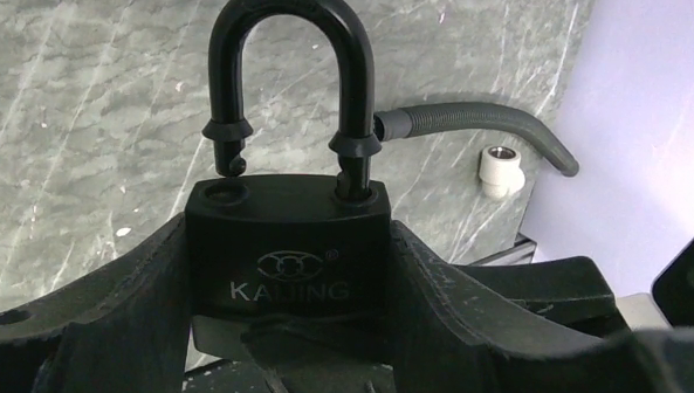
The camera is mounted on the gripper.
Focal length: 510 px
I'd like the distance from the camera to the grey hose at pixel (476, 119). No need to be exact. Answer: Relative to the camera, the grey hose at pixel (476, 119) sits at a depth of 47cm.
Which one's nearer, the black padlock at pixel (289, 242) or the spot at pixel (138, 144)? Answer: Of the black padlock at pixel (289, 242) and the spot at pixel (138, 144), the one in front from the camera's view is the black padlock at pixel (289, 242).
Find the depth of the spot at pixel (626, 12). No need to be exact. Answer: The estimated depth of the spot at pixel (626, 12) from the camera is 59cm.
